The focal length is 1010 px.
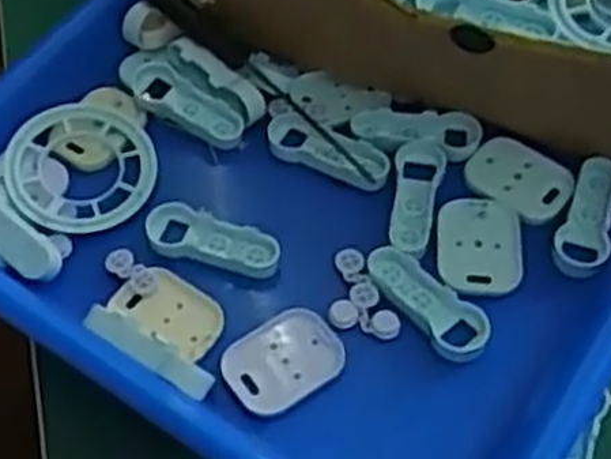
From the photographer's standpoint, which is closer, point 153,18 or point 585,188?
point 585,188

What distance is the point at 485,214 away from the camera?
37.9 centimetres

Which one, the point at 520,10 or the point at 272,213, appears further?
the point at 272,213

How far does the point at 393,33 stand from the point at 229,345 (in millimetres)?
125

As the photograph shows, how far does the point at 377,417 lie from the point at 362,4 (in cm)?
14.2

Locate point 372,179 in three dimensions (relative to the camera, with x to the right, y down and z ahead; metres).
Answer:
(0.025, -0.019, 0.385)

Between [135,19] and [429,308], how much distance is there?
0.173m

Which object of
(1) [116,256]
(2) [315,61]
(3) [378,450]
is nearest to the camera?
(3) [378,450]

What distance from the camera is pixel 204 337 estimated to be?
13.99 inches

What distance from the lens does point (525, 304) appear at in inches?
14.22

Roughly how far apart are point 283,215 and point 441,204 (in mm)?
60

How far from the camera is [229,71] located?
0.400 meters

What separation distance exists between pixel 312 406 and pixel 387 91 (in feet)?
0.446

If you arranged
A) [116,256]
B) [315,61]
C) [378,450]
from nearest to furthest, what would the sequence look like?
[378,450] → [116,256] → [315,61]

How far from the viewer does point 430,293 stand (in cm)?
35.8

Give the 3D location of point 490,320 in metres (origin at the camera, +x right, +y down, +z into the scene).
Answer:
(0.064, 0.032, 0.357)

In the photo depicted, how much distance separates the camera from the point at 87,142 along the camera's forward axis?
1.316 feet

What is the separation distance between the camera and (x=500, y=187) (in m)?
0.384

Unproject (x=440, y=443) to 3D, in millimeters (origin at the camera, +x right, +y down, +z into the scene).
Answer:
(43, 69, 333)

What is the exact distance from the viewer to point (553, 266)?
0.368 meters

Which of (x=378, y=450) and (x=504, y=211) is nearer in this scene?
(x=378, y=450)

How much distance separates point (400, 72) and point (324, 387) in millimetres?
128

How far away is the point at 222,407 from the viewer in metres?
0.335
